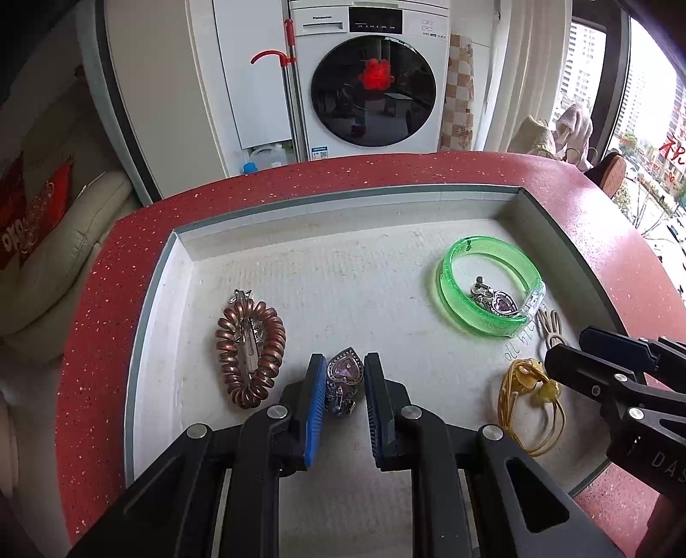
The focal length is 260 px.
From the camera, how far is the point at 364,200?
17.8 cm

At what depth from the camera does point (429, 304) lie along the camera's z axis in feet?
0.509

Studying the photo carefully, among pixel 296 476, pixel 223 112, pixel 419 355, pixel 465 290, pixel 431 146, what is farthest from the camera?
pixel 431 146

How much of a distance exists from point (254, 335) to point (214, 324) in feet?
0.134

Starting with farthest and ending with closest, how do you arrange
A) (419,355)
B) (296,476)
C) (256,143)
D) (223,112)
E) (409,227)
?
1. (256,143)
2. (223,112)
3. (409,227)
4. (419,355)
5. (296,476)

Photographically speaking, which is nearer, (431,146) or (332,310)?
(332,310)

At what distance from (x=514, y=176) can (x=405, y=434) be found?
332mm

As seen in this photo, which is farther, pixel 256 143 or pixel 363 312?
pixel 256 143

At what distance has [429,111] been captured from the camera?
34.87 inches

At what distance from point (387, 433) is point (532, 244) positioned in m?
0.202

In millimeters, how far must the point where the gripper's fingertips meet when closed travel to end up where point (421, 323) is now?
50

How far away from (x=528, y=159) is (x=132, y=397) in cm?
51.3

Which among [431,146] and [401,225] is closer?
[401,225]

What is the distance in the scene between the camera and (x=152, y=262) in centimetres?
20.0

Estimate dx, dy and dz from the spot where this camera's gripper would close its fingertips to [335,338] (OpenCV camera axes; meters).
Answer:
(-0.005, -0.010, 0.015)

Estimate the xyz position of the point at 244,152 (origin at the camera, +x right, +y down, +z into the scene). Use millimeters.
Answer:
(-429, -597, 949)

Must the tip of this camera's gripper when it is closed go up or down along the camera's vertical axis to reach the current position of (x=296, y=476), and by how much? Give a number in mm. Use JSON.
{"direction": "down", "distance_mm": 52}

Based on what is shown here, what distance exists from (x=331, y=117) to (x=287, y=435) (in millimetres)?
1079

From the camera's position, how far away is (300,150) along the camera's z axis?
963 mm

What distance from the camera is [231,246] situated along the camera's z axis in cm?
18.5

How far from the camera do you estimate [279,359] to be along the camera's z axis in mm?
125

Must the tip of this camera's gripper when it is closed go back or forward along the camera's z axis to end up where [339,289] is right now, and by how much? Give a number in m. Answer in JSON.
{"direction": "forward", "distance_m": 0.035}

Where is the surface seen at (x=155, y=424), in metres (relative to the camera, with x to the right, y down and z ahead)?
(-0.104, 0.071, 0.104)

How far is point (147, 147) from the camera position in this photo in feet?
1.795

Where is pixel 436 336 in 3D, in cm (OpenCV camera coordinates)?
(5.1, 2.4, 14.3)

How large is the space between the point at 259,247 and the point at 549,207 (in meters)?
0.311

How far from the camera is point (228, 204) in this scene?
24.2 cm
